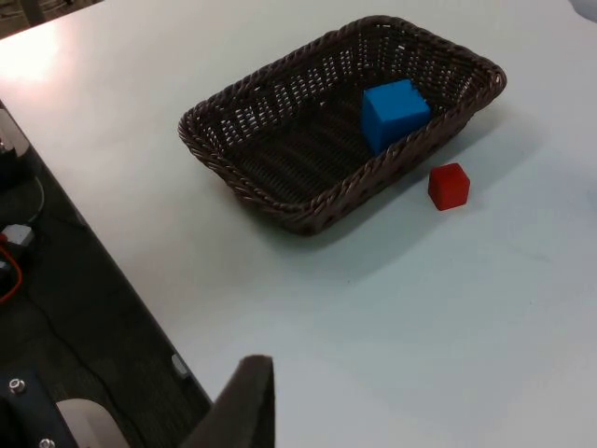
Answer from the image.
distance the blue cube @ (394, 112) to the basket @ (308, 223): 15 cm
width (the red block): 4 cm
